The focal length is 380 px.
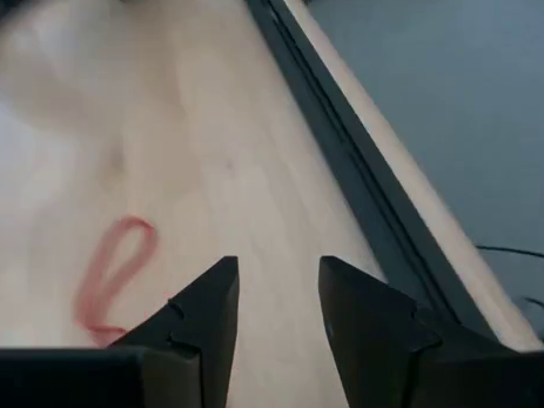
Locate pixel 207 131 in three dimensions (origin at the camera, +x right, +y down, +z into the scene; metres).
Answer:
(-0.042, -0.047, 0.245)

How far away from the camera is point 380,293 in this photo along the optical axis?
0.269 feet

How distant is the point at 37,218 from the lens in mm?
259

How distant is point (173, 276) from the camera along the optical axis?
19.5cm

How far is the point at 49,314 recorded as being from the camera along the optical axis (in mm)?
210

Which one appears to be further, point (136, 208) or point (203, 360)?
point (136, 208)

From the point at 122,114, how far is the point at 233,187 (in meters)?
0.14

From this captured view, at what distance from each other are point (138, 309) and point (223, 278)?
0.412 ft

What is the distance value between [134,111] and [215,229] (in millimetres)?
142

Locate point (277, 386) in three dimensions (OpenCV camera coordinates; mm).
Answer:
(2, 73, 151)

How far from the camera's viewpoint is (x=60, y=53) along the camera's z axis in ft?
1.29

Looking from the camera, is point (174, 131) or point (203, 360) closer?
point (203, 360)

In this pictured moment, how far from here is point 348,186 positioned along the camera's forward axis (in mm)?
188

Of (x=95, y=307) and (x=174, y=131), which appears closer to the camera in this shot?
(x=95, y=307)

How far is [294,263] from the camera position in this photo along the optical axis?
177mm

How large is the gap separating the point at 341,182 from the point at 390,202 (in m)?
0.03

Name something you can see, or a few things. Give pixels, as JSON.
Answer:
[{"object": "pink band", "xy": [113, 280]}]

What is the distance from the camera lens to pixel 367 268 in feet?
0.54
